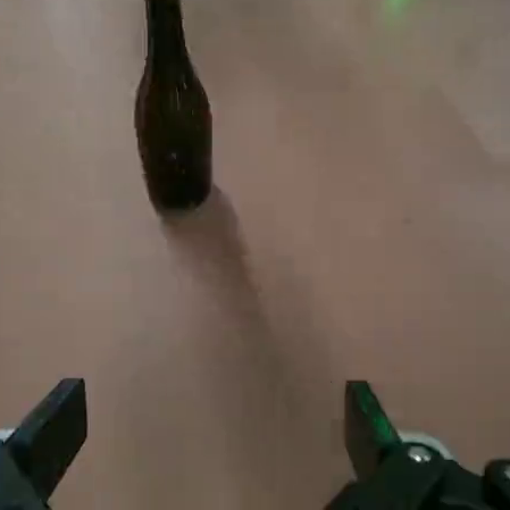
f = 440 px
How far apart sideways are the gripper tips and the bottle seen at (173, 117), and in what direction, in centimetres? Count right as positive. -6.7
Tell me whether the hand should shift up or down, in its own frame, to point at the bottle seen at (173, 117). up
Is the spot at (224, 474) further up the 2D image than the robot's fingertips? no
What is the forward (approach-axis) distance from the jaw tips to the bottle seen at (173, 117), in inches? 12.4
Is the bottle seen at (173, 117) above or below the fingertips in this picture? above
